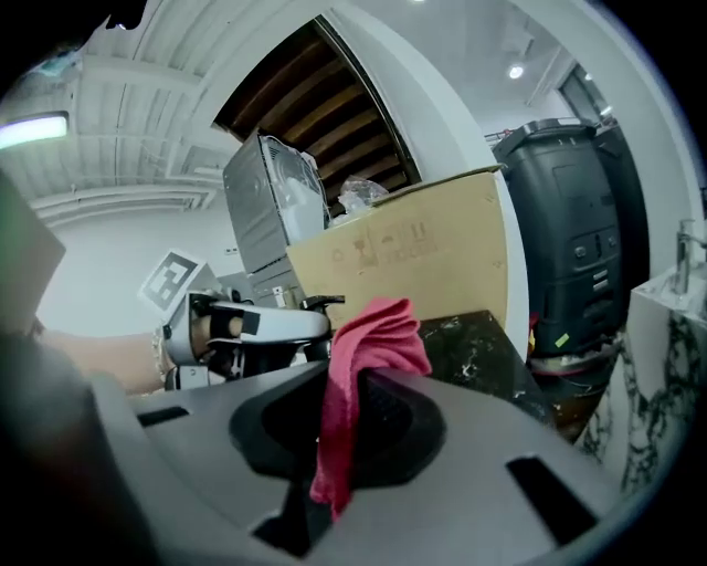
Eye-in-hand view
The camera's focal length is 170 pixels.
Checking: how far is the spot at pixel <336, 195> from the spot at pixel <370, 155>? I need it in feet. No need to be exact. 2
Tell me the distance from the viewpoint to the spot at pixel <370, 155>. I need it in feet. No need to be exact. 5
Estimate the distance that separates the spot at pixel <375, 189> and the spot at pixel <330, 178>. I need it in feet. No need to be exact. 6
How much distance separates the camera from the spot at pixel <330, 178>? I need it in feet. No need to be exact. 6
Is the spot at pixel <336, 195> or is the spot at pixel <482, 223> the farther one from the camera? spot at pixel <336, 195>
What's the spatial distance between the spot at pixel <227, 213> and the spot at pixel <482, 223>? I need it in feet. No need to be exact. 10
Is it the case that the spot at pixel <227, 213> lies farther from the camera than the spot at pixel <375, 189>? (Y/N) Y
